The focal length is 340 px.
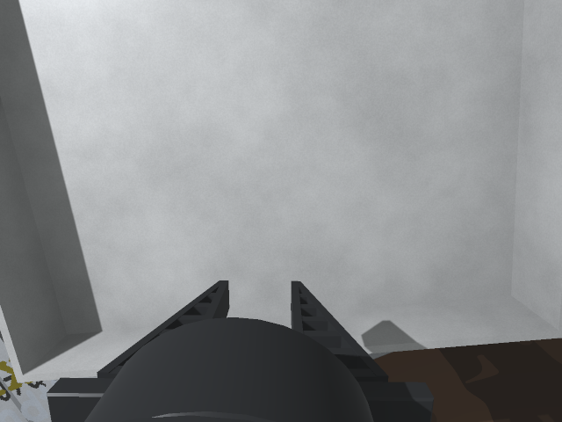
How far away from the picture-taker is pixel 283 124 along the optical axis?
0.607 feet

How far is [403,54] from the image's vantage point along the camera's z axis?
0.577ft

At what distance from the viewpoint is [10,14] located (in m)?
0.175

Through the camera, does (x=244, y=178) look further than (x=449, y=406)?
No

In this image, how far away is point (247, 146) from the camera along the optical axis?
18.8cm

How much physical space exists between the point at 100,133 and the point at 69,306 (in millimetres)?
109

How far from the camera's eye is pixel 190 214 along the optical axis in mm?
197

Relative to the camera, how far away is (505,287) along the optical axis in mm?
204

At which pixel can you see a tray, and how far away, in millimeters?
(277, 170), 191 millimeters

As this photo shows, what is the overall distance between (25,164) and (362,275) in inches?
7.98

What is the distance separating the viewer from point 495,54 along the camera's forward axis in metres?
0.175

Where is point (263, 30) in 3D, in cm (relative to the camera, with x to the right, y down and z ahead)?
(-0.9, -9.2, 17.5)

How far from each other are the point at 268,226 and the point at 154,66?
0.105 metres

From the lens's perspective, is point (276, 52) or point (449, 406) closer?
point (276, 52)

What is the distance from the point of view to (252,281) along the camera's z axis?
0.206m

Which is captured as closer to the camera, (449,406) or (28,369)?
(28,369)

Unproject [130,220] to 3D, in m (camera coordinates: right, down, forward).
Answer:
(-0.087, 0.005, 0.199)

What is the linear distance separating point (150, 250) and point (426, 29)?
19.1 cm
